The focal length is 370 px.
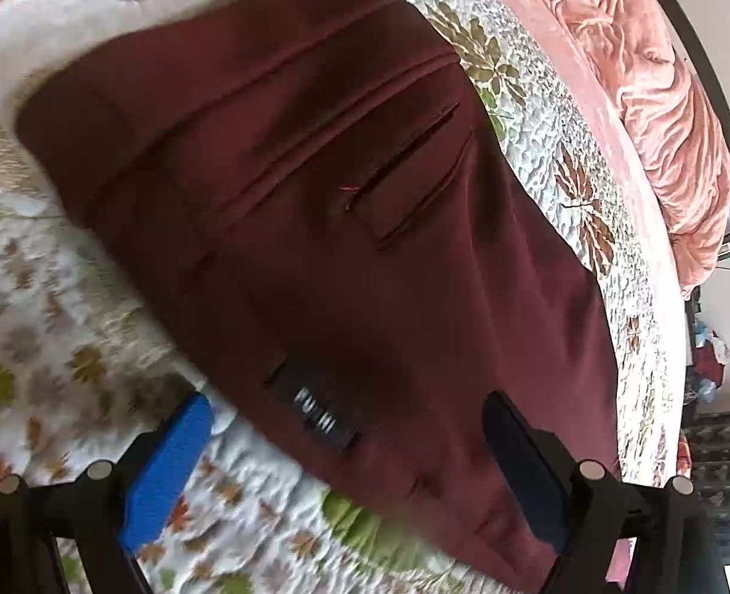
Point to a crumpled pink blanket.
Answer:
(661, 87)

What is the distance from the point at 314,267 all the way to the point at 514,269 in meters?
0.112

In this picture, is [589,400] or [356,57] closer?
[356,57]

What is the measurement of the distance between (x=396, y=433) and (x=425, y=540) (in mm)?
72

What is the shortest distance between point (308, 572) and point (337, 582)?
0.053 feet

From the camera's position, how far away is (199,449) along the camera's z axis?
9.2cm

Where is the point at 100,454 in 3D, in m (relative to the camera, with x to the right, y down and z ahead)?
(-0.078, 0.047, 0.081)

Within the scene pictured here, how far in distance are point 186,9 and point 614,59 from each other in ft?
3.889

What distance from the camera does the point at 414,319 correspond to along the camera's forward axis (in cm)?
13.3

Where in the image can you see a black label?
[317, 409]

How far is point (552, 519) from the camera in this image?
0.065 m

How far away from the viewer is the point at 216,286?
0.103 metres

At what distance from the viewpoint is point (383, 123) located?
0.438 ft

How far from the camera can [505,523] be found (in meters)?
0.160

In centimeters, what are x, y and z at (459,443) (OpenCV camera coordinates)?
(4.0, 6.0, 14.0)

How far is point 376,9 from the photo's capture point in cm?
13.6

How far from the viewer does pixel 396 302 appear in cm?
13.0

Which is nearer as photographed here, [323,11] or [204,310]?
[204,310]

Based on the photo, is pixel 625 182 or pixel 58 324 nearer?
pixel 58 324
